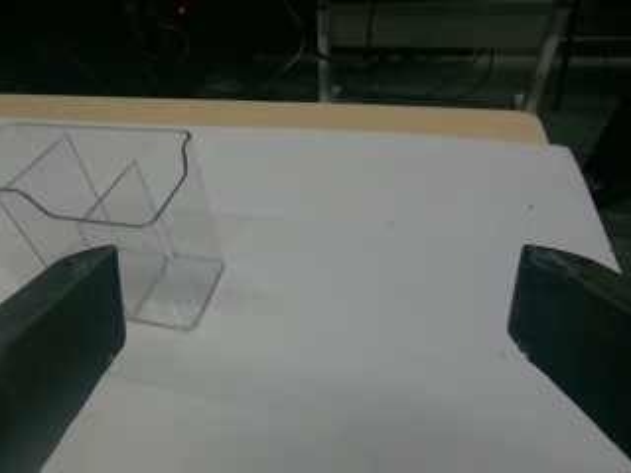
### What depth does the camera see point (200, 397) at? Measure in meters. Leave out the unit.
0.220

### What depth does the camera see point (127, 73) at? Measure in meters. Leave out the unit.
1.558

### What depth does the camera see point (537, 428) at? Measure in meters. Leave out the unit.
0.211

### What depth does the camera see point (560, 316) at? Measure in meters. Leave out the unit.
0.081

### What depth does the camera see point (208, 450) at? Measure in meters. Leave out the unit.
0.200

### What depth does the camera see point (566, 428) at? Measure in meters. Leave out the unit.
0.212

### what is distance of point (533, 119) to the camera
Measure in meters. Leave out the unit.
0.438

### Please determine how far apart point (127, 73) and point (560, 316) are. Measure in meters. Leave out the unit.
1.777

